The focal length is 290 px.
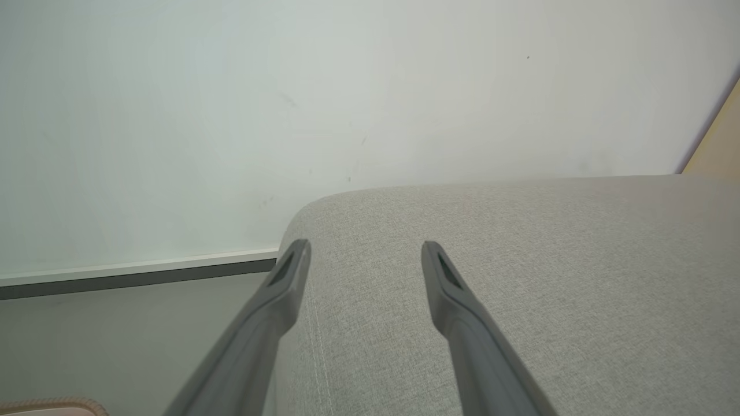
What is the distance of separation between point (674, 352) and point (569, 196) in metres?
0.243

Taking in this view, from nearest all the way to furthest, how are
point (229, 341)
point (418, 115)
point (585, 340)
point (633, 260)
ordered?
point (229, 341) → point (585, 340) → point (633, 260) → point (418, 115)

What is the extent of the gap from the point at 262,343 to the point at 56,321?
0.808 metres

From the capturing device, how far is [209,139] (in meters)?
0.525

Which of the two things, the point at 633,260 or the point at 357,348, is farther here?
the point at 633,260

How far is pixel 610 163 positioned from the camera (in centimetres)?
85.1

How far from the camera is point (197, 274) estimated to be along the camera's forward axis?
0.668 m

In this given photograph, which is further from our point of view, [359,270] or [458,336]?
[359,270]

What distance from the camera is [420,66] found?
0.558 m

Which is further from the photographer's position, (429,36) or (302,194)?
(302,194)

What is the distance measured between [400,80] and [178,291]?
0.678 meters

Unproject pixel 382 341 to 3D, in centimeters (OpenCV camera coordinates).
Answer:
(1.1, 10.1, 21.2)

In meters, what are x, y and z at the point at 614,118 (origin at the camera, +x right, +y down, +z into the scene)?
(0.678, -0.246, 0.754)

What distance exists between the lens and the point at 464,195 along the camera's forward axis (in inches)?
15.37

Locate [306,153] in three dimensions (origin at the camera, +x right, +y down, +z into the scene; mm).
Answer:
(-128, -112, 592)

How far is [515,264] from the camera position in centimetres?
26.6

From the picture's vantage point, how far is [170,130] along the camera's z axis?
1.636 feet

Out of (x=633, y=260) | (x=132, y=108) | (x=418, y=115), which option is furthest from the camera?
(x=418, y=115)

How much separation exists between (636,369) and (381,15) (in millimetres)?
571

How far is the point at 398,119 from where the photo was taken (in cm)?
60.5

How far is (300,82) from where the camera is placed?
1.697 feet

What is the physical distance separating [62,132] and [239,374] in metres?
0.645

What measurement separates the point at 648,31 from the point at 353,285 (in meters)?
0.934
